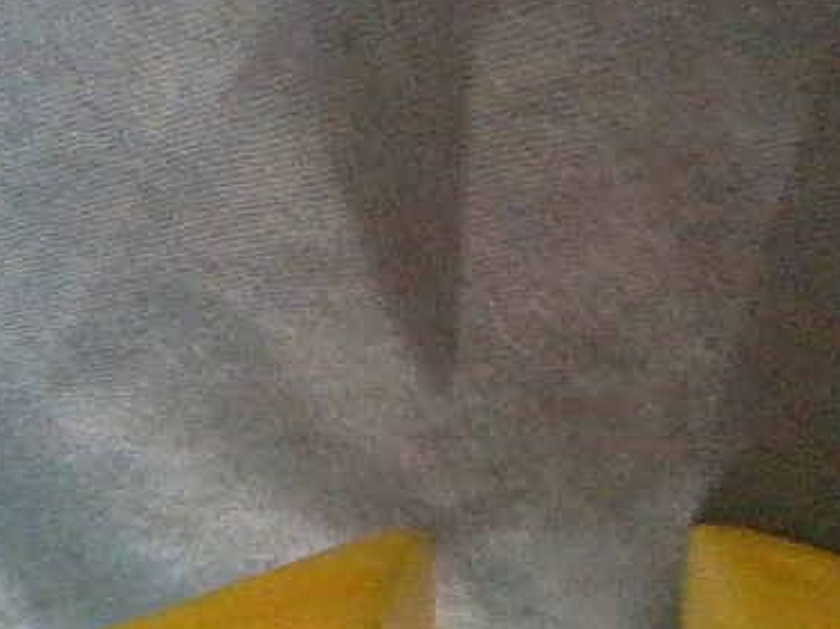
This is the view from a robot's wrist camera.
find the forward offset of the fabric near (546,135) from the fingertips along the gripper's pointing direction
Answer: 0.5 in.
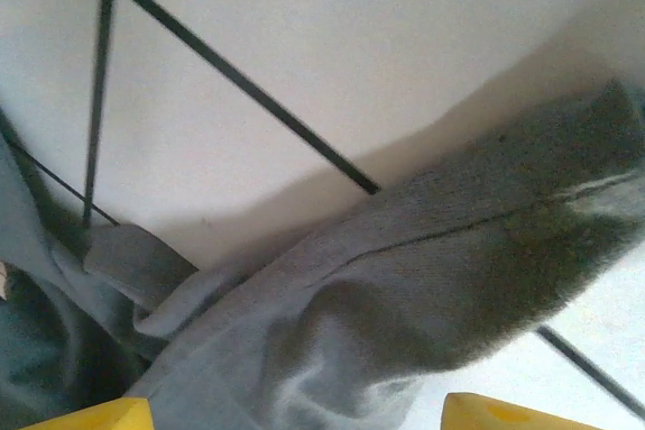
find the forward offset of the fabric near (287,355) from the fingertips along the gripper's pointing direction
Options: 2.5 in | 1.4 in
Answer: 1.4 in
